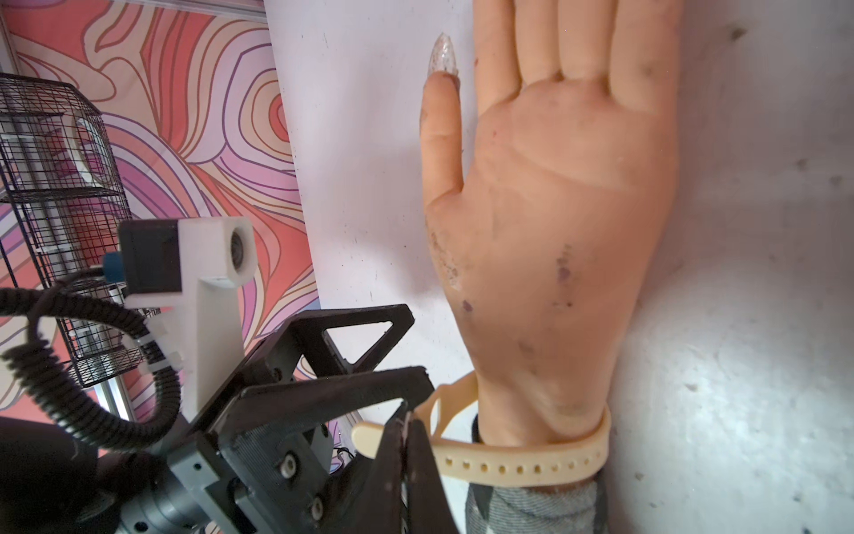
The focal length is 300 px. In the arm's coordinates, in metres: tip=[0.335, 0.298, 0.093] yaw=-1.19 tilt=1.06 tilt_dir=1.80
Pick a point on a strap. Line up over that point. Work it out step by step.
Strap: at (553, 464)
Going straight down, the gripper lands at: (506, 392)
Offset right in the image ≈ 0.023 m
Offset up in the image ≈ -0.010 m
Image right, in the arm's axes = (cos(yaw), sin(yaw)) = (cos(-1.19), sin(-1.19)) = (0.372, -0.928)
Image up, in the arm's axes = (-sin(yaw), cos(yaw)) = (0.928, 0.372)
Move = offset right · image right + offset up · image up = 0.023 · (0.372, -0.928) + (-0.010) · (0.928, 0.372) = (-0.001, -0.025) m
Goal = tip + move = (0.335, 0.298) + (-0.001, -0.025) = (0.334, 0.273) m
Length of the move = √((-0.001)² + (-0.025)²) = 0.025 m
Already lined up (within 0.02 m)? 0.025 ≥ 0.02, so no
